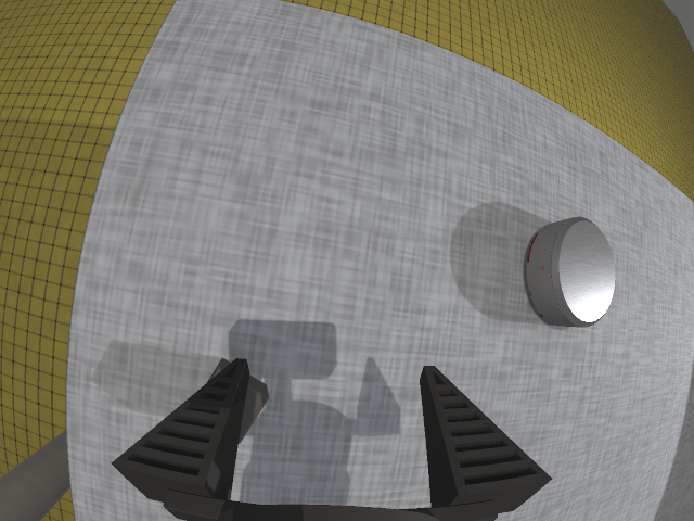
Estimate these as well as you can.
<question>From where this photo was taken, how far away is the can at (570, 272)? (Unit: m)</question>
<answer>0.221 metres</answer>
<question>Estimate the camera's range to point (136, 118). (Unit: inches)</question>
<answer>7.4 inches</answer>
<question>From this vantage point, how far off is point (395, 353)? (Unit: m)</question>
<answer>0.217 metres</answer>
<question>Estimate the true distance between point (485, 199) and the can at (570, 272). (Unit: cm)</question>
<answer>8.4 centimetres</answer>
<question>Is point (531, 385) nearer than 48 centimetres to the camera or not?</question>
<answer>Yep</answer>
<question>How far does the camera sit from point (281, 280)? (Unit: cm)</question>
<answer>20.4 centimetres</answer>
